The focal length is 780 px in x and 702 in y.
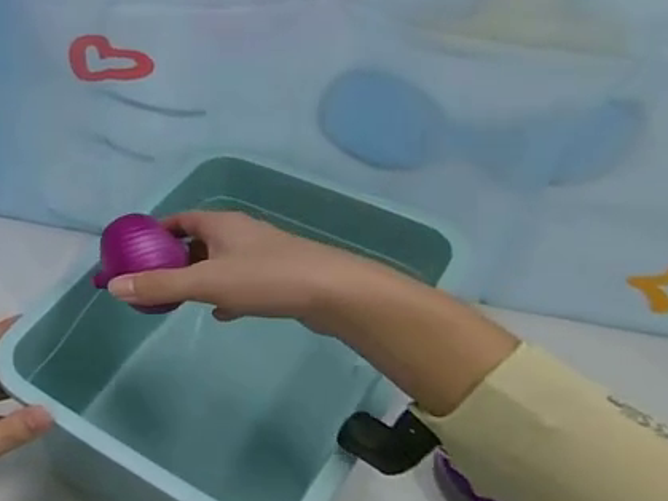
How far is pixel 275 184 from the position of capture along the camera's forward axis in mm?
708

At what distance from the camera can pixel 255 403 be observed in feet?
2.32

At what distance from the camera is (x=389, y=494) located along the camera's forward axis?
0.71 meters

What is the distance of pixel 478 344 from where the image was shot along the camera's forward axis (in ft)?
1.42

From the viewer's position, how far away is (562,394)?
16.67 inches

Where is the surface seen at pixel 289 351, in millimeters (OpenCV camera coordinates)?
(-39, 100, 753)

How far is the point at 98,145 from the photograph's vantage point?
28.37 inches

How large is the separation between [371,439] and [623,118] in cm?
32.6

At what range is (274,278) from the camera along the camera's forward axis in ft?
1.47

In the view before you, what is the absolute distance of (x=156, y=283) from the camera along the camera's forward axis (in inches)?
18.86

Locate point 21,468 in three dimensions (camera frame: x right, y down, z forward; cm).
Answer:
(-24.2, 20.3, 62.2)

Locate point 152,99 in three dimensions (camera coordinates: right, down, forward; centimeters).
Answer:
(-14.2, -14.0, 65.8)

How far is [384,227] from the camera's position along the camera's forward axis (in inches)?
27.35
